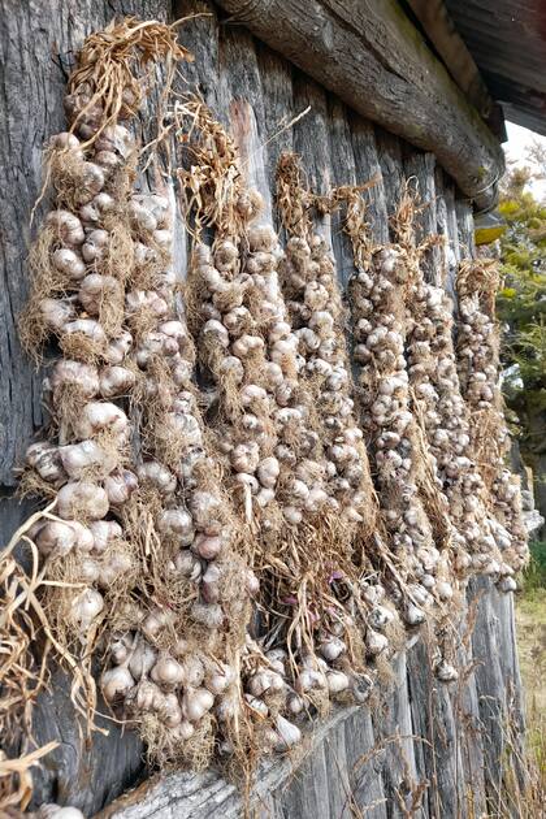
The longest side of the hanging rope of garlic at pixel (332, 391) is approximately 784 millimetres.
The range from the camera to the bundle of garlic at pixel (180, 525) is 989 millimetres.
